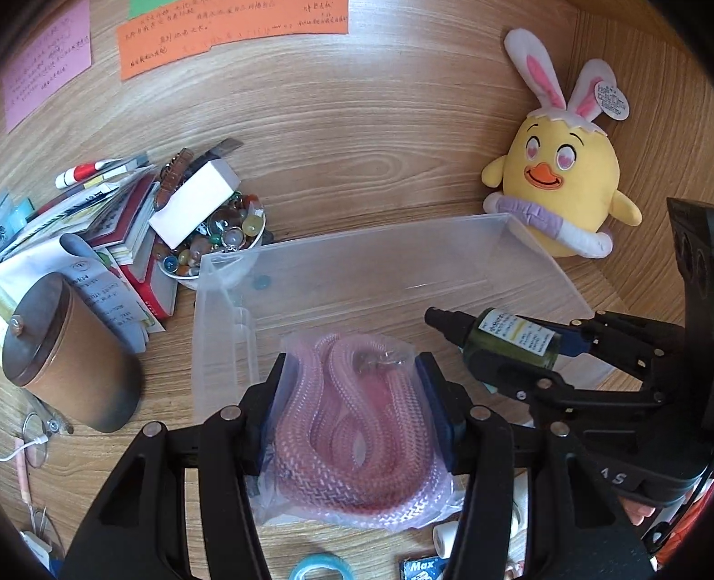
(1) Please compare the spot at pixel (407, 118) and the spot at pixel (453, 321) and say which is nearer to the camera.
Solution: Closer: the spot at pixel (453, 321)
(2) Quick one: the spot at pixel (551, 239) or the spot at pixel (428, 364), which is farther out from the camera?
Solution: The spot at pixel (551, 239) is more distant.
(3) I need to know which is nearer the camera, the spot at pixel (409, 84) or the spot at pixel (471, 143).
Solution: The spot at pixel (409, 84), I think.
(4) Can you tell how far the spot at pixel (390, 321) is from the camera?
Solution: Approximately 23.2 centimeters.
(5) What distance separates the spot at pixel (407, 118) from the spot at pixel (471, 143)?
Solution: Straight line: 9.8 centimeters.
